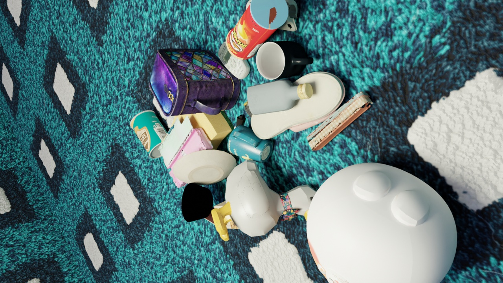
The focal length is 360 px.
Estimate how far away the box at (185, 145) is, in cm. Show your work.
Opposite edges: (202, 130), (169, 174)
True size ≈ 17.2 cm
Size in pixels = sqrt((202 - 169)^2 + (174 - 130)^2) = 55 px
Depth = focal length * true size / size in pixels = 360 * 17.2 / 55 = 112.6 cm
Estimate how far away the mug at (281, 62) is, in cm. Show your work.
Opposite edges: (255, 60), (313, 60)
True size ≈ 13.3 cm
Size in pixels = 313 - 255 = 58 px
Depth = focal length * true size / size in pixels = 360 * 13.3 / 58 = 82.6 cm
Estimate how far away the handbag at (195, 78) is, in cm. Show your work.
Opposite edges: (149, 82), (240, 82)
True size ≈ 25.3 cm
Size in pixels = 240 - 149 = 91 px
Depth = focal length * true size / size in pixels = 360 * 25.3 / 91 = 100.1 cm
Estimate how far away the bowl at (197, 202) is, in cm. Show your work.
Opposite edges: (192, 183), (192, 221)
True size ≈ 11.5 cm
Size in pixels = 221 - 183 = 38 px
Depth = focal length * true size / size in pixels = 360 * 11.5 / 38 = 108.9 cm
